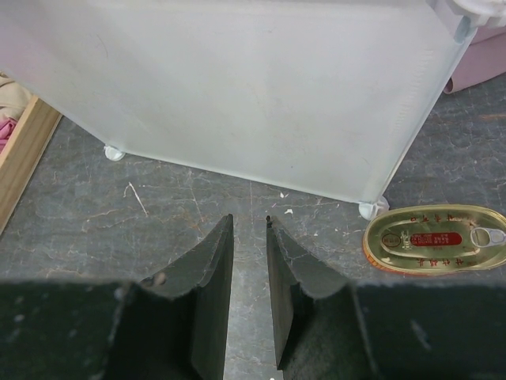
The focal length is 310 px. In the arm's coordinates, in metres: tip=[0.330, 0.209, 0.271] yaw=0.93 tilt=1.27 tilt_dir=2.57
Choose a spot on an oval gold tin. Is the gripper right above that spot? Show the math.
Oval gold tin: at (424, 239)
Where the gripper would land: (296, 278)
Error right in the picture: about 0.142 m
Error up in the picture: about 0.034 m
Picture right, in the arm's axes = (cos(yaw), sin(yaw)) = (cos(0.93), sin(0.93)) = (0.598, 0.802)
Picture up, in the arm's axes = (-sin(yaw), cos(yaw)) = (-0.802, 0.598)
Move = error right * picture right + error up * picture up = 0.142 * (0.598, 0.802) + 0.034 * (-0.802, 0.598) = (0.058, 0.134) m
Target = tip + move = (0.330, 0.209) + (0.058, 0.134) = (0.388, 0.343) m
Length of the move = sqrt(0.058^2 + 0.134^2) = 0.146 m
Lined up (within 0.02 m)? 0.146 >= 0.02, so no
